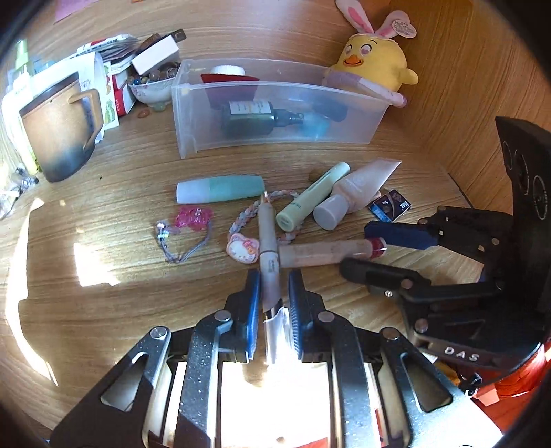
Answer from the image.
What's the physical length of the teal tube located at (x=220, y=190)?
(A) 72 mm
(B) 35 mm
(A) 72 mm
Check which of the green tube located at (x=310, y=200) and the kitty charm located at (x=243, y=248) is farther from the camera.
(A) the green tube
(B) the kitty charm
(A) the green tube
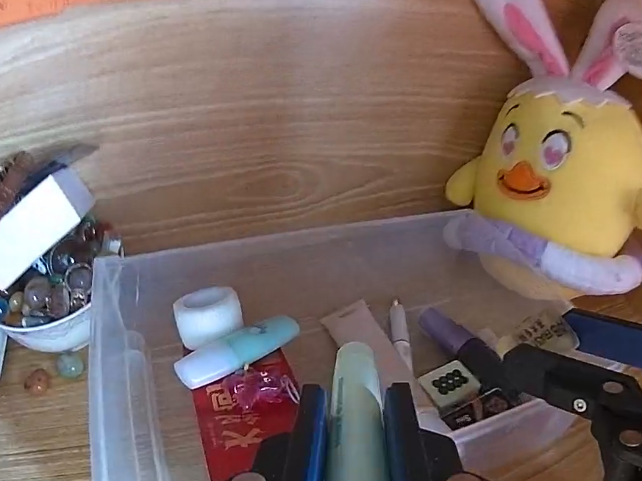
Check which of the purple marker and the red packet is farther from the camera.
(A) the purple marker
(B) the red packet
(A) the purple marker
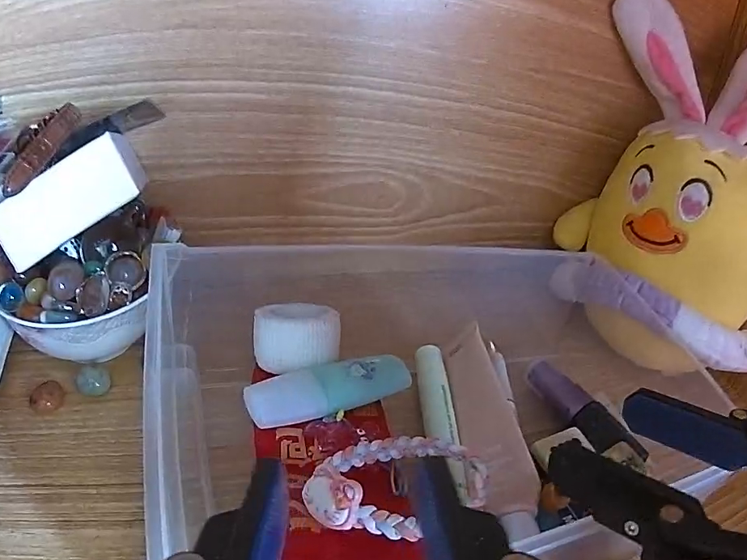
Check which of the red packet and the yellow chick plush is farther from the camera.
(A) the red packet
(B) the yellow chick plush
(B) the yellow chick plush
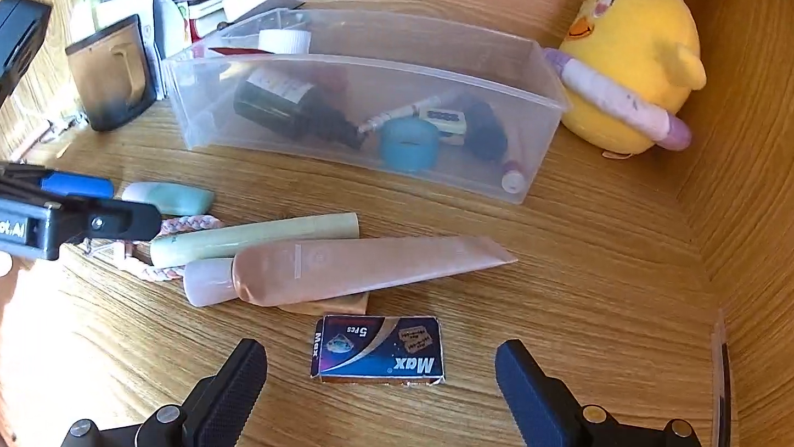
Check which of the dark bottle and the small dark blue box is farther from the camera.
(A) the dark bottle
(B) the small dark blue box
(A) the dark bottle
